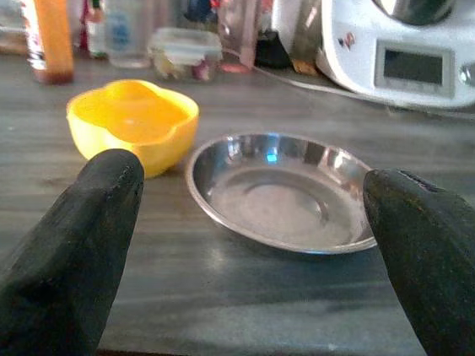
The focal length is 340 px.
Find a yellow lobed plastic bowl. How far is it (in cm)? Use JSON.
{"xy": [132, 122], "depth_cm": 32.4}
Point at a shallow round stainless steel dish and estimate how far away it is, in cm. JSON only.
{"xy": [283, 193], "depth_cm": 28.5}
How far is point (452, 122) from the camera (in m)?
0.518
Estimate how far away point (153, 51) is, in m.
0.511
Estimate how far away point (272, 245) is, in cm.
19.4
